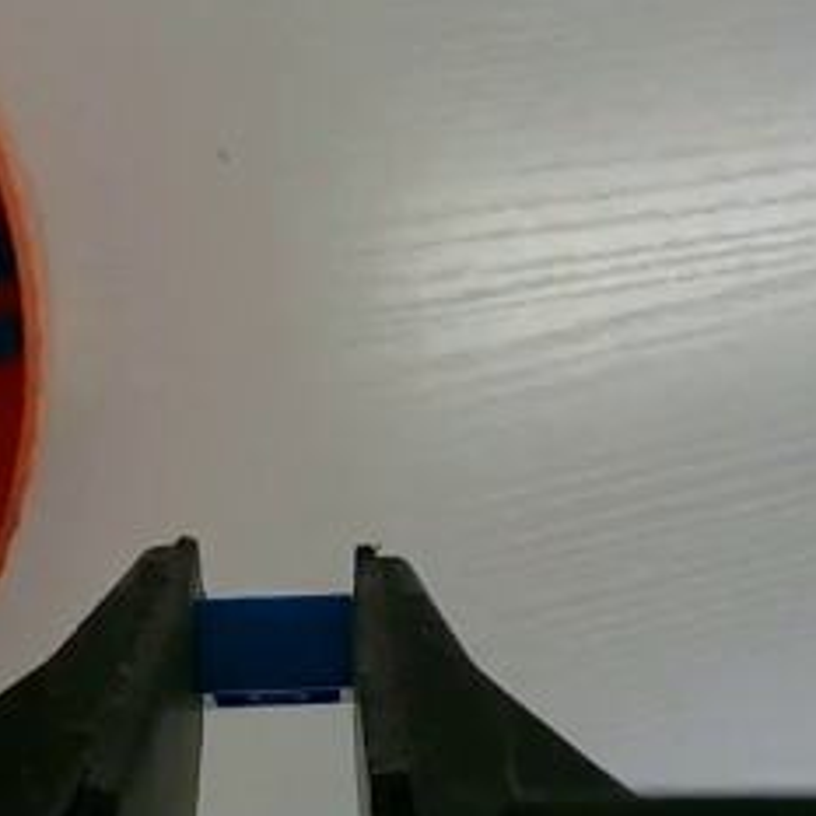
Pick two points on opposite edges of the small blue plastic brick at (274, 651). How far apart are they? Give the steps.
True span ≈ 1.1 cm
Endpoints: (274, 597), (274, 702)
Apparent span = 702 - 597 = 105 px
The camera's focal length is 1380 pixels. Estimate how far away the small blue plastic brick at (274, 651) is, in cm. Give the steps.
Depth = focal length × true span / apparent span = 1380 × 1.1 / 105 = 14.5 cm
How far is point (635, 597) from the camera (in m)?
0.29
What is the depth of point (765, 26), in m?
0.28
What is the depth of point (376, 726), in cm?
9.5
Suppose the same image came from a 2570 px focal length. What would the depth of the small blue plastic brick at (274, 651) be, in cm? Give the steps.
Depth = focal length × true span / apparent span = 2570 × 1.1 / 105 = 26.9 cm
